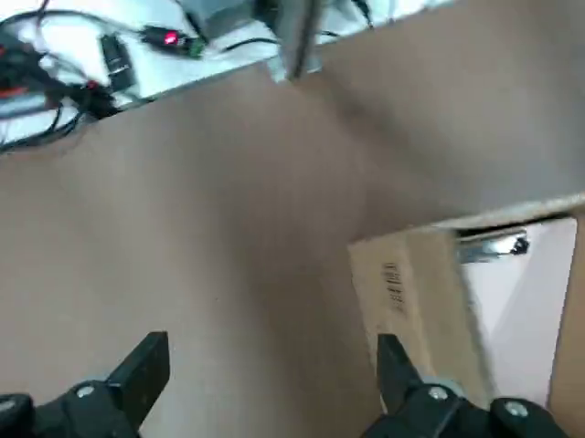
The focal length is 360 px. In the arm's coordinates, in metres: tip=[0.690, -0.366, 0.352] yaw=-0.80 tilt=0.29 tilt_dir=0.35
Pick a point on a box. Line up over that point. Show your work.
Box: at (409, 282)
Spot straight below the gripper: (263, 292)
Error right in the image ~ 0.136 m
Error up in the image ~ 0.018 m
Image right, in the arm's axes = (cos(yaw), sin(yaw)) = (cos(-0.80), sin(-0.80)) = (0.697, -0.717)
Image up, in the arm's axes = (-sin(yaw), cos(yaw)) = (0.717, 0.697)
Move = error right * image right + error up * image up = 0.136 * (0.697, -0.717) + 0.018 * (0.717, 0.697) = (0.108, -0.085) m
Target = tip + move = (0.690, -0.366) + (0.108, -0.085) = (0.798, -0.451) m
Length of the move = sqrt(0.108**2 + (-0.085)**2) = 0.137 m
Lined up before moving (within 0.02 m)? 0.137 >= 0.02, so no
